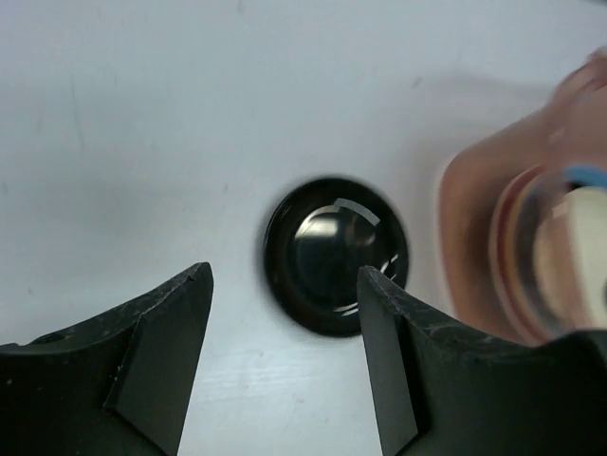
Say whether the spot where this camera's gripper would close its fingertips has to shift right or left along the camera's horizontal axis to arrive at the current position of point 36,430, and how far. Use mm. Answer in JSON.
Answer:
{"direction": "left", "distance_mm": 35}

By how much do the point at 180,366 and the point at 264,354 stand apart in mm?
238

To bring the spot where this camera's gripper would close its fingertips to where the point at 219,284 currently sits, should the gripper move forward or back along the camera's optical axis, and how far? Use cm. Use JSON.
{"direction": "forward", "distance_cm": 18.5}

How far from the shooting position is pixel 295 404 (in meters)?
0.343

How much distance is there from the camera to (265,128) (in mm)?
368

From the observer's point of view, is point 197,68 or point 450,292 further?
point 450,292

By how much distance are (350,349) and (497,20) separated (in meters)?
0.482

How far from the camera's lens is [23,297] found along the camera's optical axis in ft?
0.929

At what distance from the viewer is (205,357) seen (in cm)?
32.2

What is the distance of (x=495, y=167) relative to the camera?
17.19 inches

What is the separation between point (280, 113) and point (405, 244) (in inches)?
7.29

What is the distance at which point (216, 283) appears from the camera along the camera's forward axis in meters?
0.333

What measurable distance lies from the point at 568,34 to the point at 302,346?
605 mm

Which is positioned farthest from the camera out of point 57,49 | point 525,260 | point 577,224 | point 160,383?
point 577,224

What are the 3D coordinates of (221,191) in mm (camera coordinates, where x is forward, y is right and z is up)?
(346, -69, 37)

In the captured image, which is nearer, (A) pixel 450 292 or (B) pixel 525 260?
(B) pixel 525 260

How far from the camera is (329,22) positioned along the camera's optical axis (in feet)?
1.347

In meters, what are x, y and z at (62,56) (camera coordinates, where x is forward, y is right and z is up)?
(0.315, -0.200, 0.149)

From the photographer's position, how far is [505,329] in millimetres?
389

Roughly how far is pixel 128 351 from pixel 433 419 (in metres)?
0.063

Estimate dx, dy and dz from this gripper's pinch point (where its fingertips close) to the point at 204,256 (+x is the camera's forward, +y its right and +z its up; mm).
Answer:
(183, -77, -6)

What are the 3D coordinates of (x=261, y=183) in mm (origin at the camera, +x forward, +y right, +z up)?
(359, -34, 46)

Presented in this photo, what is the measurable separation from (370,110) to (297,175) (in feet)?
0.390

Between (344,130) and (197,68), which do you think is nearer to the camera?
(197,68)

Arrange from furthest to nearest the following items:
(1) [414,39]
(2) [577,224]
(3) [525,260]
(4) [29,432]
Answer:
(1) [414,39] → (2) [577,224] → (3) [525,260] → (4) [29,432]

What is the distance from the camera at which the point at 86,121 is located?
31.5 centimetres

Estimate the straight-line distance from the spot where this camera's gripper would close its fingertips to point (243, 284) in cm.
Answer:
19.9
